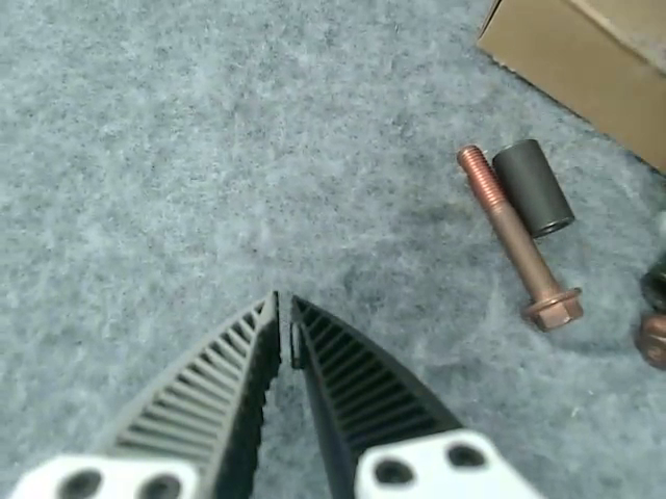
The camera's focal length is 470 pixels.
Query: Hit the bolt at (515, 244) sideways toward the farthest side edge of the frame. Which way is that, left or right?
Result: left
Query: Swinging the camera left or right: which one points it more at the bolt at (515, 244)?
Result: right
